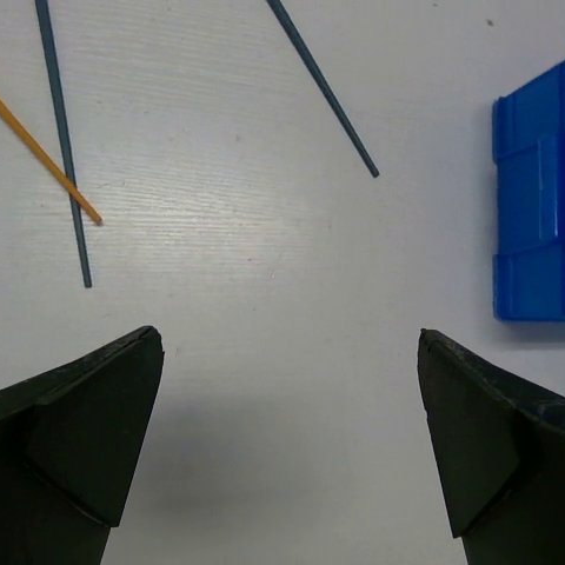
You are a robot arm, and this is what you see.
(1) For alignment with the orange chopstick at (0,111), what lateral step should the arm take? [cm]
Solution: Left 17.7 centimeters
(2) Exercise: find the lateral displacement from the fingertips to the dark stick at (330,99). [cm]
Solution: Right 2.3 centimeters
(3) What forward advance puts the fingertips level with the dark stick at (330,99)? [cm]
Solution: About 24.3 centimeters
